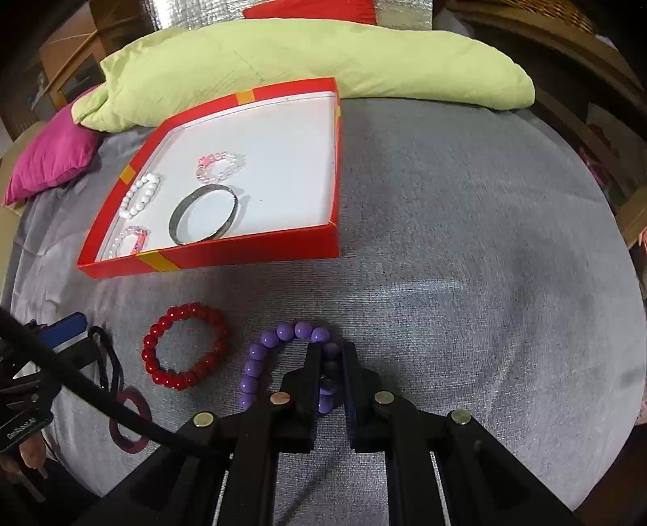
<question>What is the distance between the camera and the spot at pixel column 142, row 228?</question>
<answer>0.186 m.</answer>
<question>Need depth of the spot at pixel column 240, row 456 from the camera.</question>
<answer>0.050 m.</answer>
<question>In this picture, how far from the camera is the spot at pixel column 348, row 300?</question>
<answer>0.138 m.</answer>
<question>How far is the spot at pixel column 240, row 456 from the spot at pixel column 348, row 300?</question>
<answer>0.101 m.</answer>
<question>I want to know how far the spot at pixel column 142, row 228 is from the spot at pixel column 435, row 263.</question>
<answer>0.251 m.</answer>
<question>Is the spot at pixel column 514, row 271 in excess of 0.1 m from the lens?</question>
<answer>Yes.</answer>
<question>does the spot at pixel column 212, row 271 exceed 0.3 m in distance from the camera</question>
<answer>No.</answer>
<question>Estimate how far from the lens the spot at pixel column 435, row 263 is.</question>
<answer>0.144 m.</answer>
